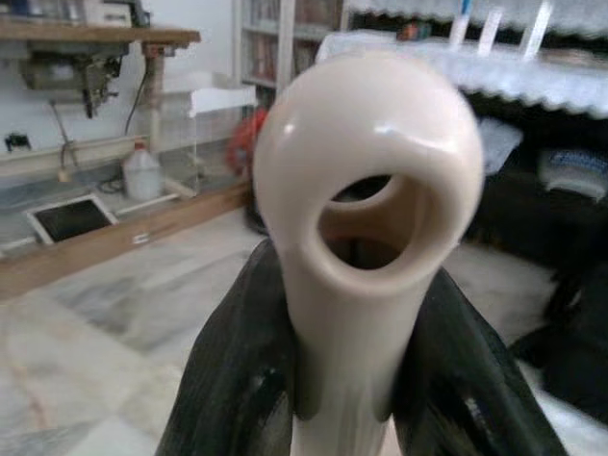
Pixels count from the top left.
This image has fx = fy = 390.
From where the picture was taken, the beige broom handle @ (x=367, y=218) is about 0.068 m away.
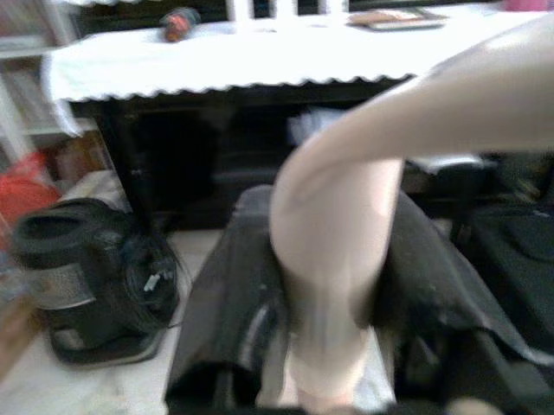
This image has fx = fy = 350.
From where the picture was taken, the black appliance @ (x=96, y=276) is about 0.791 m away.
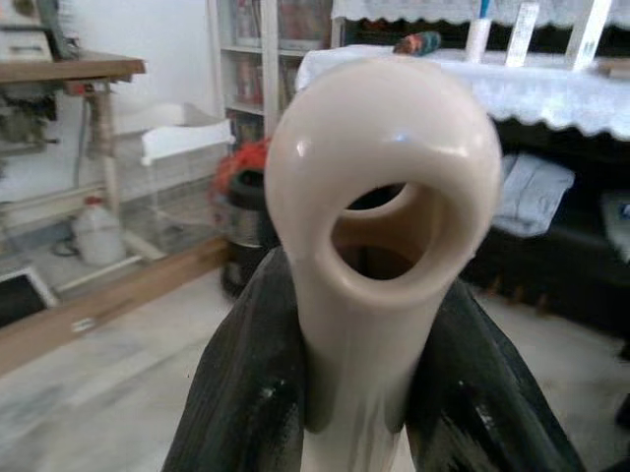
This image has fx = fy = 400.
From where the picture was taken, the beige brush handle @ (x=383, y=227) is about 0.068 m away.
